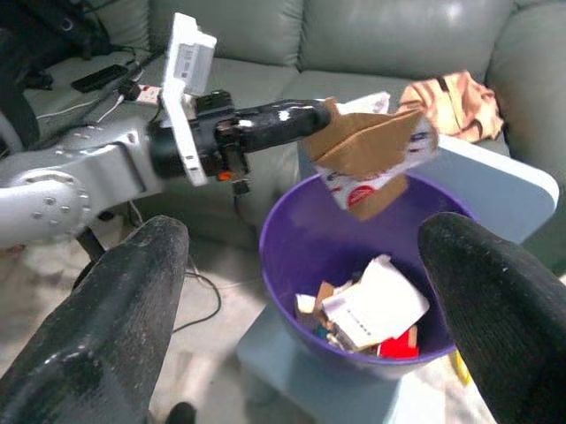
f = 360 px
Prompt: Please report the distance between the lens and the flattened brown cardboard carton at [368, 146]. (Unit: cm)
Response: Maybe 31.3 centimeters.

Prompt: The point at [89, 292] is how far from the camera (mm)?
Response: That's 63 millimeters.

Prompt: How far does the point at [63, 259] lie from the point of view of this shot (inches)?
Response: Approximately 44.7 inches.

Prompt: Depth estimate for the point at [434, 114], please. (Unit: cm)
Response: Approximately 82.5 centimeters.

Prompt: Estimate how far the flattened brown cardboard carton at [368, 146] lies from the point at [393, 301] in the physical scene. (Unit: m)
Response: Roughly 0.365 meters.

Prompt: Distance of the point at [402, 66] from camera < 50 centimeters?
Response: no

